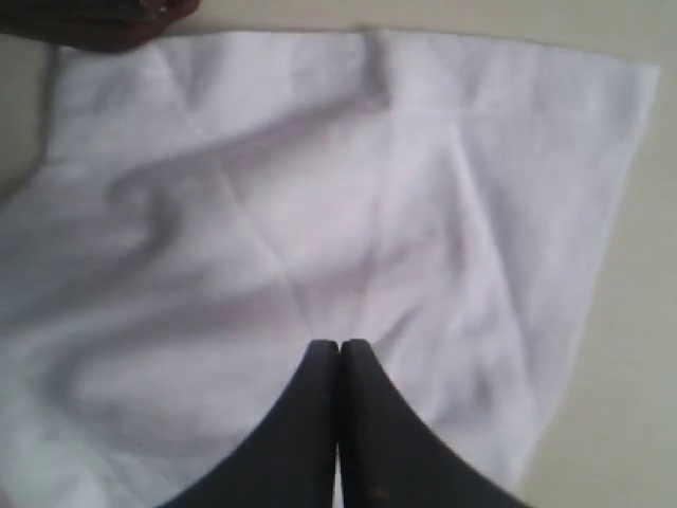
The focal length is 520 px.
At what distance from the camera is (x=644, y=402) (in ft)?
0.484

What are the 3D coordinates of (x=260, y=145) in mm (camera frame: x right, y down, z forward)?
(-23, -27, 157)

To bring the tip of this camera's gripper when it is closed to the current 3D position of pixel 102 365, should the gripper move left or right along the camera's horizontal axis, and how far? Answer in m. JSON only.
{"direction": "left", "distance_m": 0.070}

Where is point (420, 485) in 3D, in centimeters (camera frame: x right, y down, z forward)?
(1.0, 3.1, 6.5)

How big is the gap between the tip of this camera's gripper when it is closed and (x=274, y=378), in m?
0.044

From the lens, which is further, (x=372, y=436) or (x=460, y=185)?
(x=460, y=185)

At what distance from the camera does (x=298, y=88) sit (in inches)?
6.09

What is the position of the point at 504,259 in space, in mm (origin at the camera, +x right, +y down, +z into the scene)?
(48, 7, 150)

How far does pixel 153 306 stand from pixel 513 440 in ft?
0.366

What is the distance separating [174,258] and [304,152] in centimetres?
5.0

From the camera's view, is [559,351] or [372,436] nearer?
[372,436]

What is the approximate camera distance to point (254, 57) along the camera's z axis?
0.156 m

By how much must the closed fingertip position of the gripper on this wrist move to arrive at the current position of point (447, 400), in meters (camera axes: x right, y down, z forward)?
(0.032, 0.015, 0.028)

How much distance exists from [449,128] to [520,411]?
83 mm

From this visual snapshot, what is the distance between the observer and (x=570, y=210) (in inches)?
5.87

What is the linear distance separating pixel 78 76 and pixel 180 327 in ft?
0.273

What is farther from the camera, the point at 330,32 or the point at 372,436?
the point at 330,32

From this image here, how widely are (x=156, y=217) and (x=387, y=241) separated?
71 millimetres

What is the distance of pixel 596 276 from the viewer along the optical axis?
148 millimetres

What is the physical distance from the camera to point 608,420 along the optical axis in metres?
0.148

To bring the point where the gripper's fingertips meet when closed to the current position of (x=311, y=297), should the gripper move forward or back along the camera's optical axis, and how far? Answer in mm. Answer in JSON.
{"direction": "forward", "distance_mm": 38}

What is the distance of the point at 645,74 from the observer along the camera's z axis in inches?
5.72

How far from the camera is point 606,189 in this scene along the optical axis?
148 mm

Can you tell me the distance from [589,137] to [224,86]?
107 mm

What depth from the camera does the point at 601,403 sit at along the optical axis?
0.487 ft
